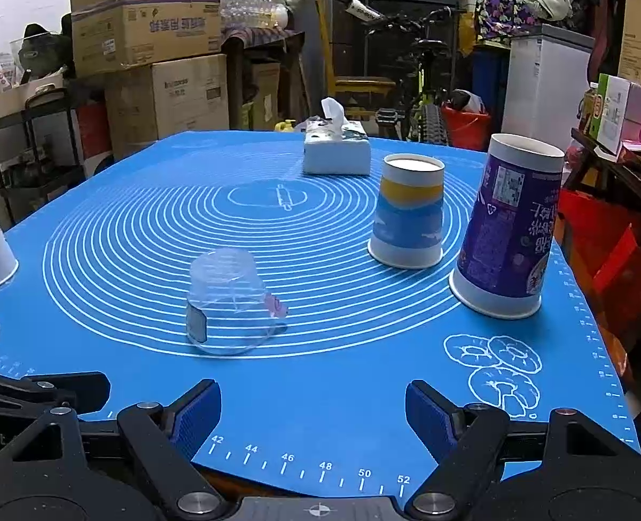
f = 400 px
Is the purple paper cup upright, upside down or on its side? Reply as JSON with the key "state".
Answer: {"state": "upside down"}
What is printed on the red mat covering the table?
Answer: The mat is blue, not red, and it is printed with white circles, number scales and ring-shaped drawings.
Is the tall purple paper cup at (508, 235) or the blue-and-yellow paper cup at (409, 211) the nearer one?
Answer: The tall purple paper cup
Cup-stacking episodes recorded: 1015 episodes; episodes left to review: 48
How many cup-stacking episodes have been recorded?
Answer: 1015 episodes
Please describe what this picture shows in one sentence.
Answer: A pair of black grippers reaches over a table with a blue mat holding several cups and a tissue pack, in a cluttered room with cardboard boxes and a bicycle behind.
